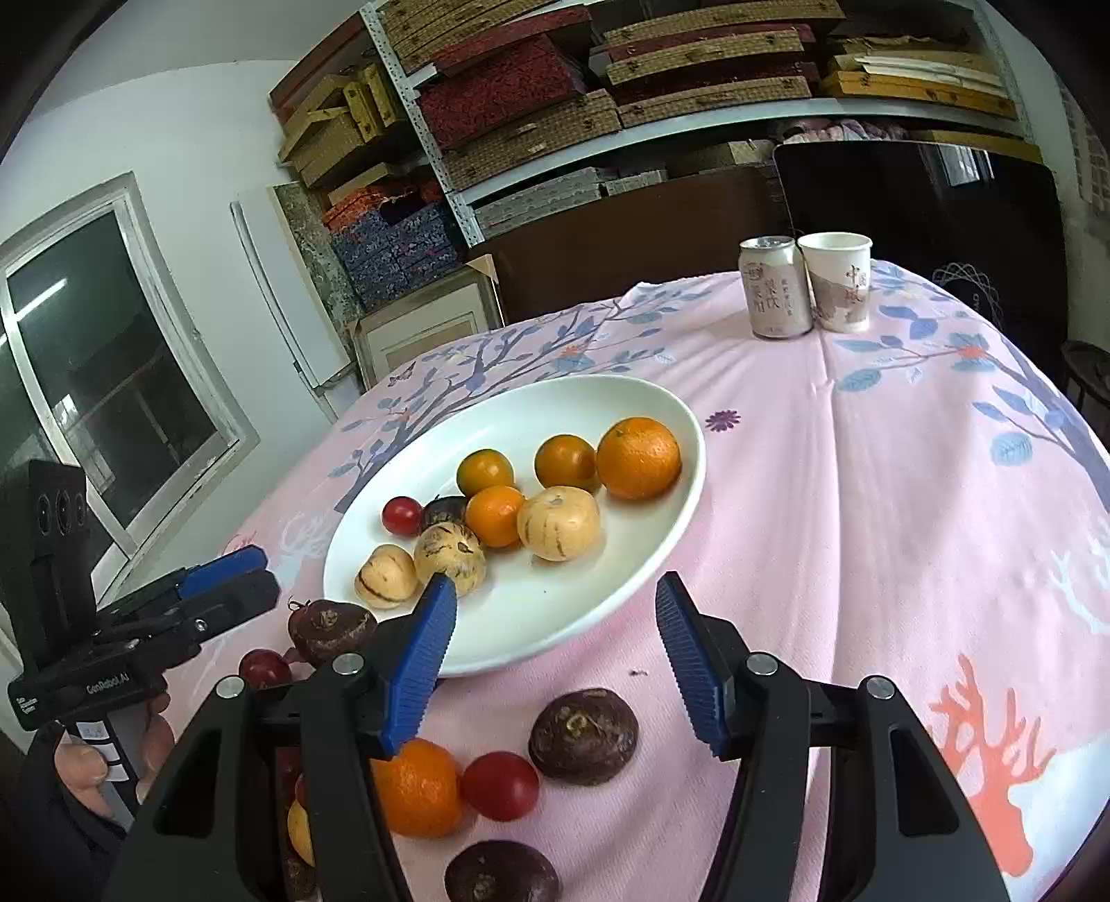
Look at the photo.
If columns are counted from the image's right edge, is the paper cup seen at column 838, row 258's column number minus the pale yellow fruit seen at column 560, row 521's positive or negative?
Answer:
negative
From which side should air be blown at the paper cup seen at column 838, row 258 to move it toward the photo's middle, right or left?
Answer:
right
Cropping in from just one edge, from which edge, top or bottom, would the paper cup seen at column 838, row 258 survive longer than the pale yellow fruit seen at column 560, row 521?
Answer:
bottom
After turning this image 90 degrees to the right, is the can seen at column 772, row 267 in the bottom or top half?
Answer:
bottom
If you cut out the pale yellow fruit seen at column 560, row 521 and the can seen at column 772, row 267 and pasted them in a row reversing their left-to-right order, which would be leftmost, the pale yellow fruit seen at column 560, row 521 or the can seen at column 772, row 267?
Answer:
the can
